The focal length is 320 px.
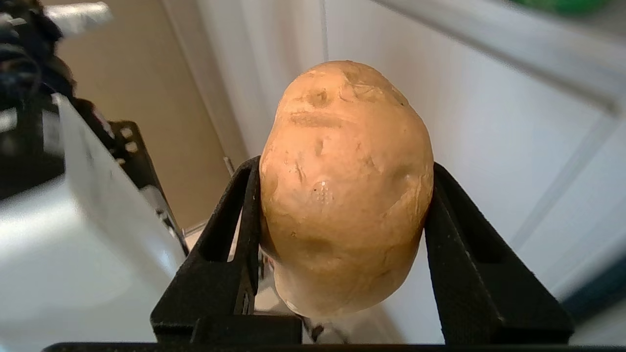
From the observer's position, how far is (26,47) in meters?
0.375

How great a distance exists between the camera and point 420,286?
65.4 cm

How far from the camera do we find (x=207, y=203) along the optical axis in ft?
5.222

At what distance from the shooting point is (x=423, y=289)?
2.124 ft

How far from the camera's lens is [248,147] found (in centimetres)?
143.5

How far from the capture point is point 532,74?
279mm
